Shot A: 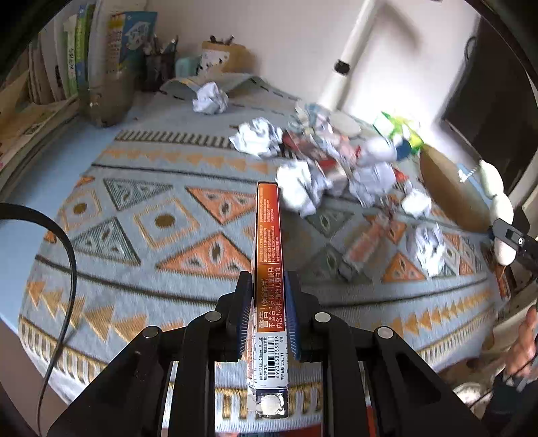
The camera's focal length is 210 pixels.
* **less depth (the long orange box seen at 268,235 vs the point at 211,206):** long orange box seen at 268,235
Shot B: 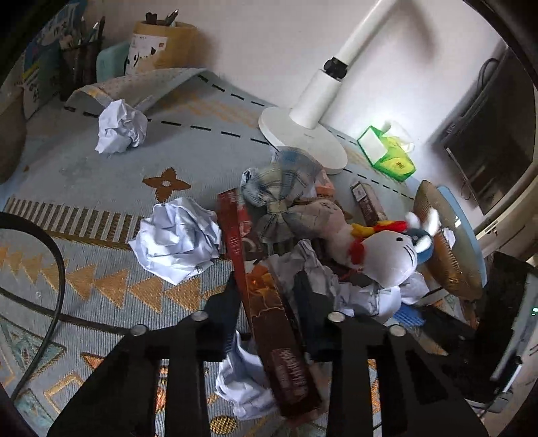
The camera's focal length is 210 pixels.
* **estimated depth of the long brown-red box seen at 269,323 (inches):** 3.4
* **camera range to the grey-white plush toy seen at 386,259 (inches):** 5.3
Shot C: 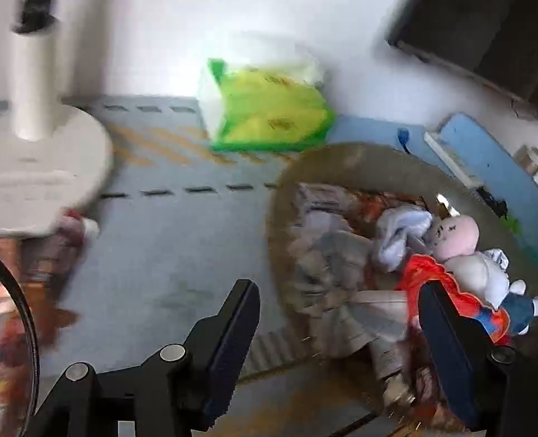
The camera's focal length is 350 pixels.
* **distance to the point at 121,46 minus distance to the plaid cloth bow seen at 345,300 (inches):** 4.3
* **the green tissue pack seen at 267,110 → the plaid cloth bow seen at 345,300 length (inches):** 8.1
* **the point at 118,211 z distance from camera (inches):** 10.1
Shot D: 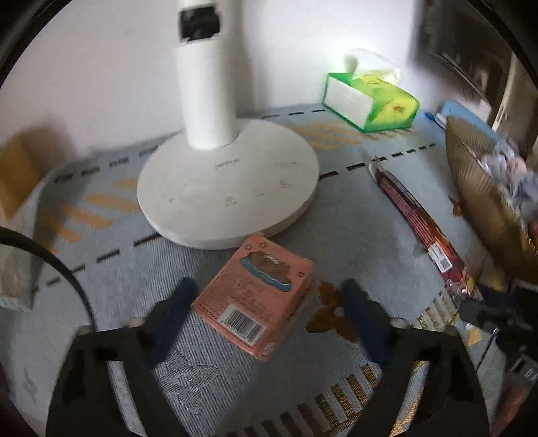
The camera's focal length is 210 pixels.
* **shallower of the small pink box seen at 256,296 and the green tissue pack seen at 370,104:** small pink box
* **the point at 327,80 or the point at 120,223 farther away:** point at 327,80
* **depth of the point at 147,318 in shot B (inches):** 4.1
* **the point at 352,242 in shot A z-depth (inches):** 7.6
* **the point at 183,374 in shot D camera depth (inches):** 3.3
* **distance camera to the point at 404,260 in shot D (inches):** 4.9
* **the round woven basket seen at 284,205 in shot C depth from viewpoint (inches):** 9.0
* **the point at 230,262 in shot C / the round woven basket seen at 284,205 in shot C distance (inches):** 2.6
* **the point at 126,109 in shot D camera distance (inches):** 6.4
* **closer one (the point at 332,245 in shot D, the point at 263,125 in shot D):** point at 332,245 in shot D
